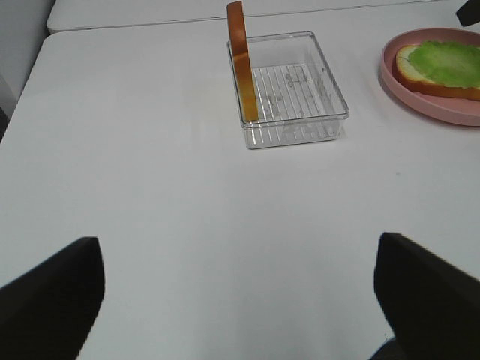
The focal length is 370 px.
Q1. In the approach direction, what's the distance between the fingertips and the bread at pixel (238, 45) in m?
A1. That'd be 0.363 m.

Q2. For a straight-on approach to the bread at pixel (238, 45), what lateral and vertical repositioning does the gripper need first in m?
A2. I'd say 0.006 m right and 0.047 m up.

